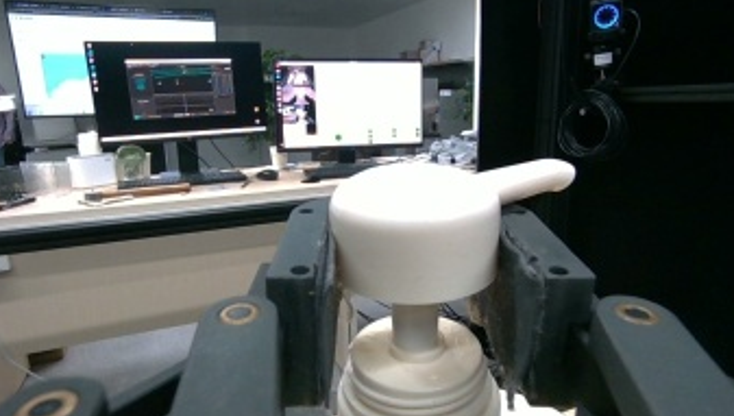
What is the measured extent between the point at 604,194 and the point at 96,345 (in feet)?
6.96

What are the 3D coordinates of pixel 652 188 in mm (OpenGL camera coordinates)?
(694, 48, -1136)

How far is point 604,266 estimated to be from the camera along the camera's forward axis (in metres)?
1.28

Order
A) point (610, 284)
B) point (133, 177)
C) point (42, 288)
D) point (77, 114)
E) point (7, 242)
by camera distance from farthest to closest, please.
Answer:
point (77, 114)
point (133, 177)
point (42, 288)
point (610, 284)
point (7, 242)

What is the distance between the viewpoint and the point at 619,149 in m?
1.14

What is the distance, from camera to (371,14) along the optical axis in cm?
612.4

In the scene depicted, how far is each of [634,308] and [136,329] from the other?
1685mm

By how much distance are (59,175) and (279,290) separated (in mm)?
1864

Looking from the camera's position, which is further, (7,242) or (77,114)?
(77,114)

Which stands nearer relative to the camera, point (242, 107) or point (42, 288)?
point (42, 288)

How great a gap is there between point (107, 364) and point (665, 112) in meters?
2.15

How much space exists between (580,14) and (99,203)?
4.661 feet

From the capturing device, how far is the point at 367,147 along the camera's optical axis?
6.308 feet

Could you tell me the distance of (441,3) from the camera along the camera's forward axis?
5.73 metres

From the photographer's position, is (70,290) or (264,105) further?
(264,105)

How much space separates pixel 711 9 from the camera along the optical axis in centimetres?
97.4

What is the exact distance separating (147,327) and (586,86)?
1493mm

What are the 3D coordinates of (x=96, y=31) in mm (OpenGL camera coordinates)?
(-2149, 1406, -3735)

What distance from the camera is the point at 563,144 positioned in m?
1.24

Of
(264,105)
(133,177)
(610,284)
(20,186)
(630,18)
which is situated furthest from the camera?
(264,105)

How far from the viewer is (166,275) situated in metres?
1.52

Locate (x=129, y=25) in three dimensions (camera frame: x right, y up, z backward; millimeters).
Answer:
(-1926, 1487, -3811)

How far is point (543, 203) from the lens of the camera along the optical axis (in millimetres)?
1340
